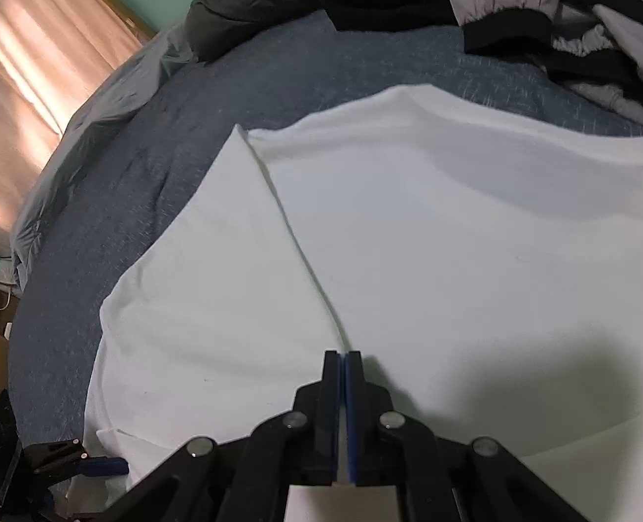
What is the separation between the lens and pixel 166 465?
0.174 ft

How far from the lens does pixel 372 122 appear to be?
191mm

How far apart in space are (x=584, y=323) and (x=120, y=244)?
40.2cm

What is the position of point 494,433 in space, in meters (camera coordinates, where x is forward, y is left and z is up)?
(0.086, -0.064, -0.063)

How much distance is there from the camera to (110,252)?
30.1cm

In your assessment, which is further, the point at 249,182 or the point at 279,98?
the point at 279,98

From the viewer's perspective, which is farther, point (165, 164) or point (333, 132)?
point (165, 164)

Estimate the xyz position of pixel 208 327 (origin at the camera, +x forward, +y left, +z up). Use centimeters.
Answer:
(16.4, 6.6, -3.8)

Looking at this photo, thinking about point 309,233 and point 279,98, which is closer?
point 309,233

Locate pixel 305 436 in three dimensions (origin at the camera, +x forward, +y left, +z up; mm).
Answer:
(71, 5, -47)

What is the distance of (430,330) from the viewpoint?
115 millimetres

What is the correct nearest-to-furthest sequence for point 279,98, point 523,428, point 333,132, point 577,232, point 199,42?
1. point 523,428
2. point 577,232
3. point 333,132
4. point 279,98
5. point 199,42

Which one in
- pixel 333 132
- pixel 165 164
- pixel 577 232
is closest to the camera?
pixel 577 232

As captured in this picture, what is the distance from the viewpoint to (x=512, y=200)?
126mm

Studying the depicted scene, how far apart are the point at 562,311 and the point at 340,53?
1.136 feet

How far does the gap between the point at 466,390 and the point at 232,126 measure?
0.33m

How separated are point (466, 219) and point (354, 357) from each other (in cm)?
8.3

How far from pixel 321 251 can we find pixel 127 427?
192mm

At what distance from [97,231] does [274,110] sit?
0.32 meters

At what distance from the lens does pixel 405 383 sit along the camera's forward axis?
110 millimetres

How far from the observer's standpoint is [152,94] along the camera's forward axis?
713 mm

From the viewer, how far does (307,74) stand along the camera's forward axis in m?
0.30

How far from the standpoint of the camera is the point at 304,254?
0.532 feet
